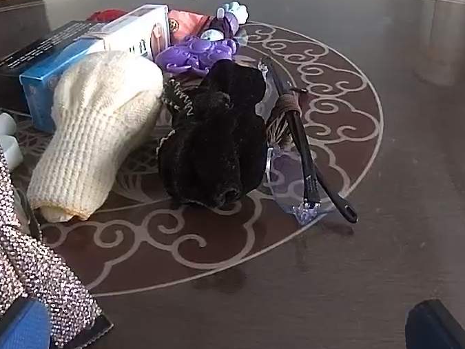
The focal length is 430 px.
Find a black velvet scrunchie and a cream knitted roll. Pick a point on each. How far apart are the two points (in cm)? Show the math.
Black velvet scrunchie: at (211, 158), depth ~ 18.2 cm
Cream knitted roll: at (108, 96), depth ~ 22.4 cm
Offset across the image ~ 6.8 cm
Depth offset = 22.4 - 18.2 = 4.2 cm
Total distance = sqrt(offset across the image**2 + depth offset**2) = sqrt(6.8**2 + 4.2**2) = 8.0 cm
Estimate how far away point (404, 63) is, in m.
0.337
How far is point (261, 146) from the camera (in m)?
0.193
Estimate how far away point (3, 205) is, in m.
0.141
